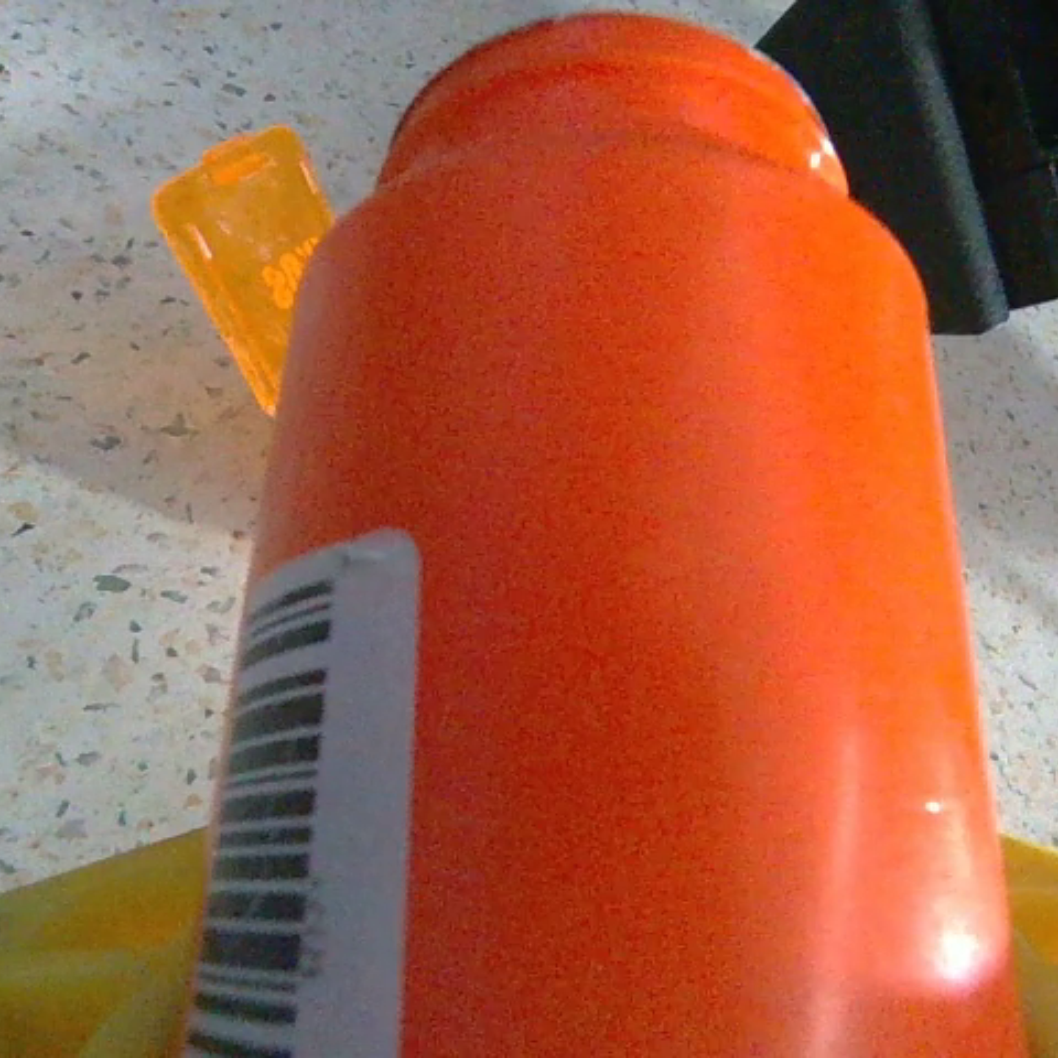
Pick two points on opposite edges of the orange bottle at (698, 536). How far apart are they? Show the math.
Physical size ≈ 4.7 cm
Endpoints: (258, 536), (953, 536)
Size in the image = 953 - 258 = 695 px
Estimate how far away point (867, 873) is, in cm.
4.5
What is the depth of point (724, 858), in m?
0.04
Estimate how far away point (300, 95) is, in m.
0.20
